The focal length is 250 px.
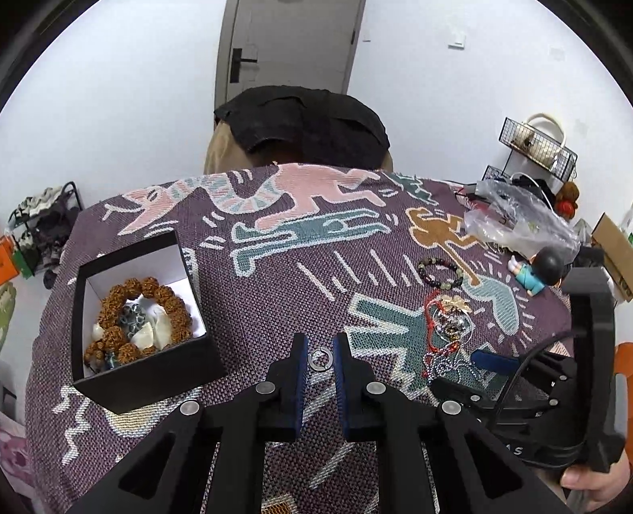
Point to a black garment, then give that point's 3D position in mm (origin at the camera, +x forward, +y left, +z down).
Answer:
[304, 121], at (575, 33, -353)

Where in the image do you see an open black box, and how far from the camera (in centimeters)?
(149, 372), 11.0 centimeters

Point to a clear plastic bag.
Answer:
[517, 221]

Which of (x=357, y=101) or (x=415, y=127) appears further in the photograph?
(x=415, y=127)

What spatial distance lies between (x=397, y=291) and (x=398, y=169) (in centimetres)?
118.1

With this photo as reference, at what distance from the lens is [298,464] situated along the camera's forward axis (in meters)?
0.119

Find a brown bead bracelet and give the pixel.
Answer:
(164,296)

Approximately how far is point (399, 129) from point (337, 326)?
1.290 meters

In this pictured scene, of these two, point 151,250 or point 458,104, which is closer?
point 151,250

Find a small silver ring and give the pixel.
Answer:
[320,359]

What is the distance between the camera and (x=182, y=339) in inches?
6.31

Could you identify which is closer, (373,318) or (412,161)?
(373,318)

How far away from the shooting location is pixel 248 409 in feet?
0.202

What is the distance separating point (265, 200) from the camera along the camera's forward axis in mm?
364

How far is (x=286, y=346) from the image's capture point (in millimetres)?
192

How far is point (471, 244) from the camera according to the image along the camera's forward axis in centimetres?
37.2

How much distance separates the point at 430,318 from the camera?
23.3 centimetres

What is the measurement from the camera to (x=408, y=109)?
1066mm

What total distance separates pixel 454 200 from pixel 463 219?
0.102 m

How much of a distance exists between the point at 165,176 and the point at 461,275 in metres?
1.694

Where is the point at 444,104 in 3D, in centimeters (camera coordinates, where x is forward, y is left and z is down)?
(86.2, -57.8, -71.5)

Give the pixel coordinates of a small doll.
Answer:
(536, 270)

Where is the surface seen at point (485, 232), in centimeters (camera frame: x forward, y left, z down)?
(35.4, -29.0, -4.8)
